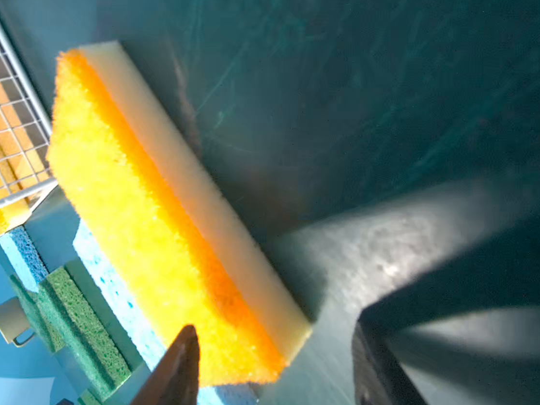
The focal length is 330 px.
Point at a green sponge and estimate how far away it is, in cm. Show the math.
Position in the image: (65, 307)
Endpoints: (46, 279), (117, 386)
Apparent span = sqrt((117 - 46)**2 + (386 - 279)**2) = 128 px
Real span ~ 11.3 cm
Depth = focal length * real span / apparent span = 330 * 11.3 / 128 = 29.1 cm
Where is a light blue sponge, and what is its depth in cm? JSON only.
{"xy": [226, 404], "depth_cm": 14.3}
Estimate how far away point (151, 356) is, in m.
0.18
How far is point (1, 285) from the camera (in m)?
0.74
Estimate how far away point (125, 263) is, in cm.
12.7
